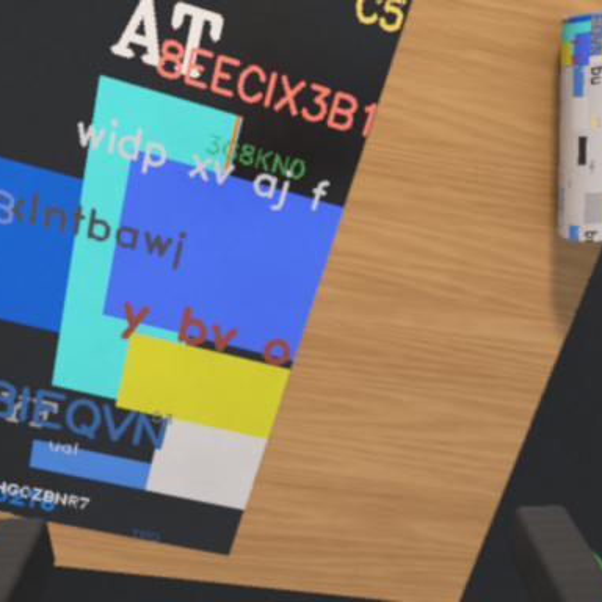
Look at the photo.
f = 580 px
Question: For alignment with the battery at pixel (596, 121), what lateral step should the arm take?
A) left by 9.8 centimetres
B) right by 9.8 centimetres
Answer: B

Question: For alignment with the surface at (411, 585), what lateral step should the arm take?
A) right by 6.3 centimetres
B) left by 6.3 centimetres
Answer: A

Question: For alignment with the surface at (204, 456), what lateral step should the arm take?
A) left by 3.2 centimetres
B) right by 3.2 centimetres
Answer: A

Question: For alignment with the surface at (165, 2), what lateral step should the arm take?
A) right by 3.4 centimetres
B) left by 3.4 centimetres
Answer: B

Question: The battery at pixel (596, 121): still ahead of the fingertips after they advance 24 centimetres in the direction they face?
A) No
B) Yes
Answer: A

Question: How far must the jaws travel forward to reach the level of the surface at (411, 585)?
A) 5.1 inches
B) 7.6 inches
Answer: A

